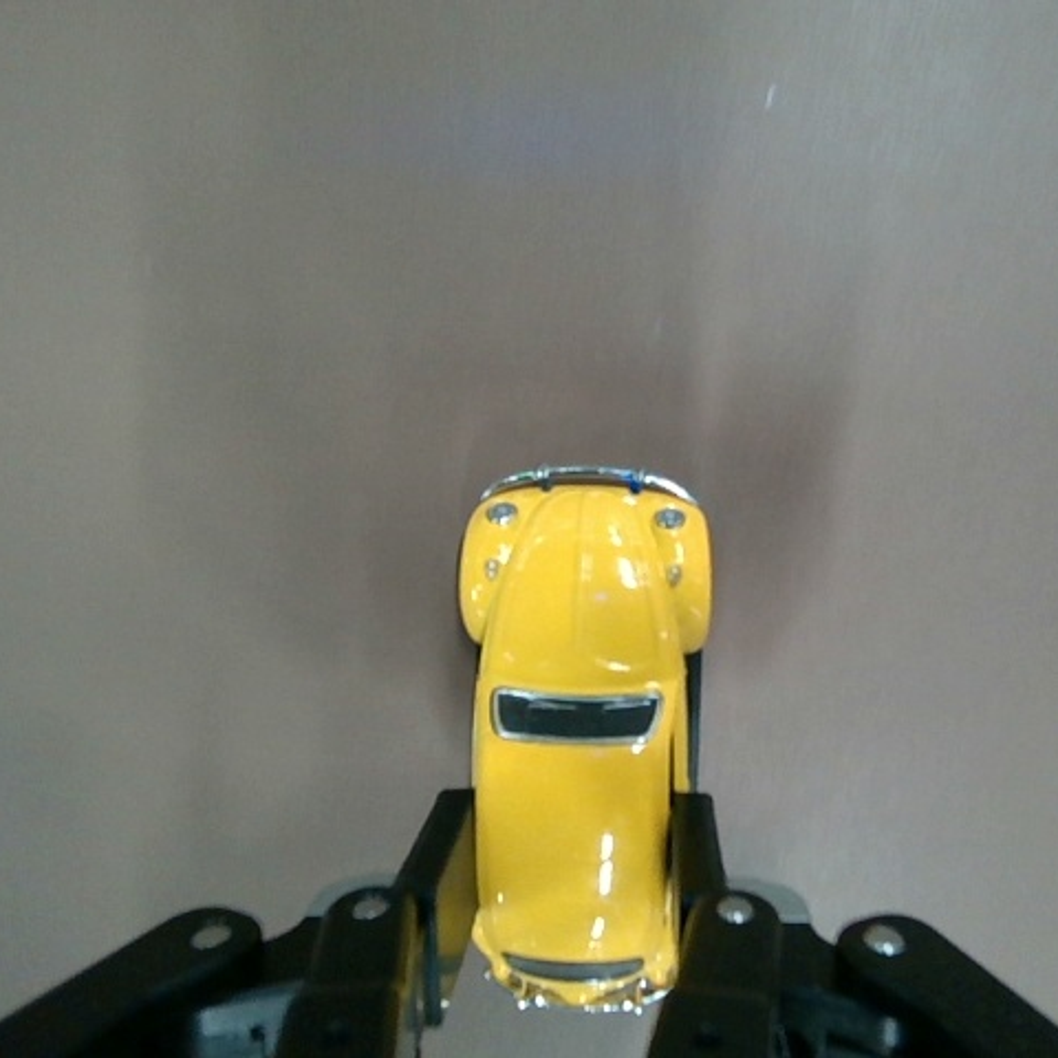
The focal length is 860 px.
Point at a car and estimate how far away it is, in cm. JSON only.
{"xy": [580, 752], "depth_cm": 14.3}
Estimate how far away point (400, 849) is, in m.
0.185
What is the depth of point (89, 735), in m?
0.182
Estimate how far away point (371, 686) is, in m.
0.179
